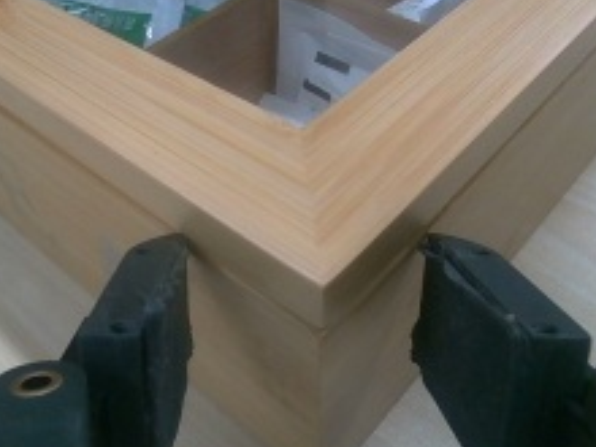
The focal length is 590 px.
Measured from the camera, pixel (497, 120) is 9cm away.
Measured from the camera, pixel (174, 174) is 8cm away.
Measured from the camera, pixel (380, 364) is 11cm away.
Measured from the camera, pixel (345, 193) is 8cm away.
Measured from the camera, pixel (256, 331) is 9cm away.
